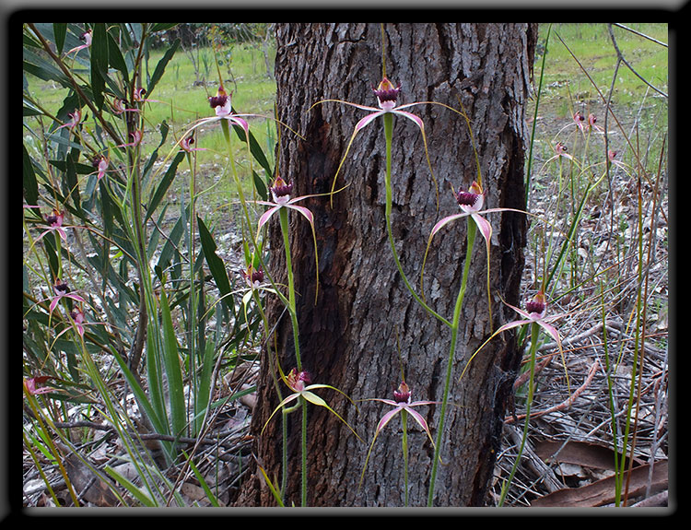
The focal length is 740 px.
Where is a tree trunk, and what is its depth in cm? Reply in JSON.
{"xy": [369, 270], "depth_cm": 58.6}
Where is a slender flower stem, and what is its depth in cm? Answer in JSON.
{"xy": [298, 349], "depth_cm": 53.7}
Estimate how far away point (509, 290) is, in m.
0.600
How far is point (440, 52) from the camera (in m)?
0.535
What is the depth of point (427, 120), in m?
0.547
